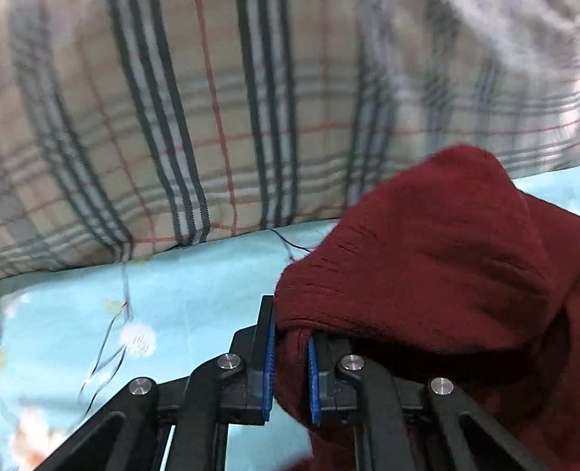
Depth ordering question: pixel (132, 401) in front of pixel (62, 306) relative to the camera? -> Yep
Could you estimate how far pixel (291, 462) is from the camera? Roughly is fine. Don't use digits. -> One hundred nineteen millimetres
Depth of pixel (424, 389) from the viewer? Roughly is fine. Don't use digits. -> Sixty-five millimetres
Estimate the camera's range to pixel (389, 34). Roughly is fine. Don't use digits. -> One hundred twelve millimetres
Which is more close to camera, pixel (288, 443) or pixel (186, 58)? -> Pixel (186, 58)
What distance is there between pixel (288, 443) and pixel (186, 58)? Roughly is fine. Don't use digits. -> One hundred ninety-two millimetres
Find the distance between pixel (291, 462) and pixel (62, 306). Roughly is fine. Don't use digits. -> One hundred seventy-six millimetres
